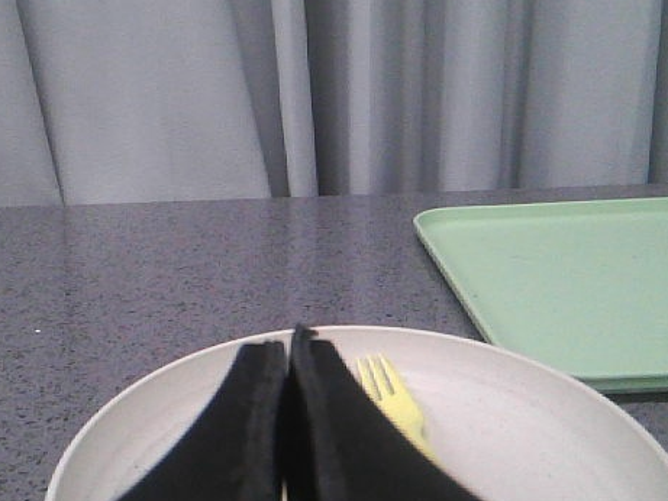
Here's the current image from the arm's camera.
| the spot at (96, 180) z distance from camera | 0.643 m. |
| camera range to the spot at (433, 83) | 0.650 m. |
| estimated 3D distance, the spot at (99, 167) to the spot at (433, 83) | 0.316 m. |
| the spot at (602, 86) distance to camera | 0.648 m. |
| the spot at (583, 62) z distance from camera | 0.643 m. |
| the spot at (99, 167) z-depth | 0.639 m. |
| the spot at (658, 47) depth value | 0.654 m. |
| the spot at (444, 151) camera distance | 0.665 m. |
